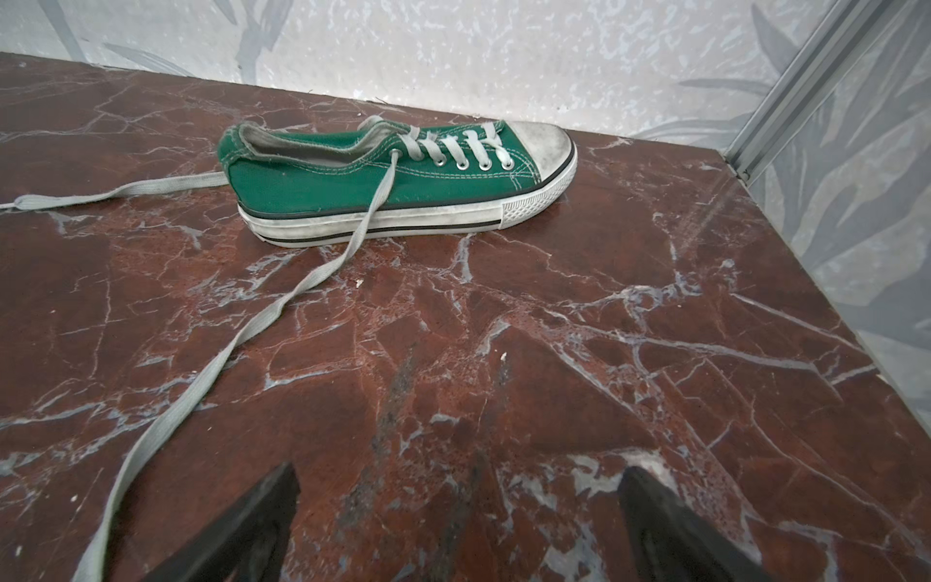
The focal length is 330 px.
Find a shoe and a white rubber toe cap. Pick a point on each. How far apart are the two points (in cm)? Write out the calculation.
Shoe: pixel (476, 174), depth ≈ 24.6 cm
White rubber toe cap: pixel (548, 144), depth ≈ 26.4 cm
Gap across the image ≈ 6.6 cm
Depth gap = 26.4 − 24.6 = 1.8 cm
Distance = √(gap across the image² + depth gap²) = √(6.6² + 1.8²) = 6.8 cm
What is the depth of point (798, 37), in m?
0.330
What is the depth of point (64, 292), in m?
0.193
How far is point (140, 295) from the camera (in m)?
0.196
